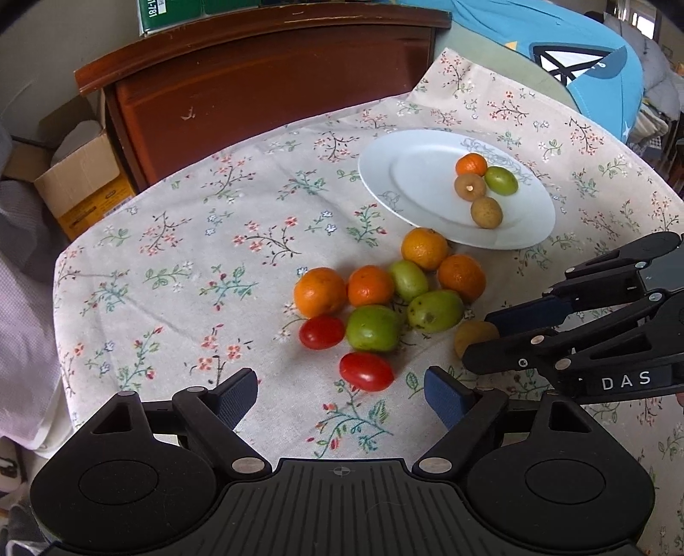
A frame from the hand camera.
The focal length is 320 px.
I want to know how far the spot at 120,191 is from the camera. [mm]
368 millimetres
Report the depth value at the spot at 452,113. [mm]
409 millimetres
I want the one farther from the camera, the spot at 575,318 or the spot at 476,191.
The spot at 476,191
Straight-line distance, the spot at 120,191 to the spot at 231,158? [mm]
212 millimetres
how far behind the spot at 198,258, depth-wise, is the spot at 231,158? [mm]
78 millimetres
What distance separates the spot at 452,113 from the spot at 198,258? [mm]
413 millimetres
